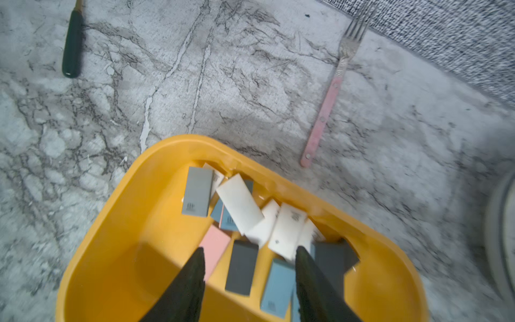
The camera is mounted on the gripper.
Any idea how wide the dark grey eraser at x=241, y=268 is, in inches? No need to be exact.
1

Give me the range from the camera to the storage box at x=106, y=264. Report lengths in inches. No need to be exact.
6

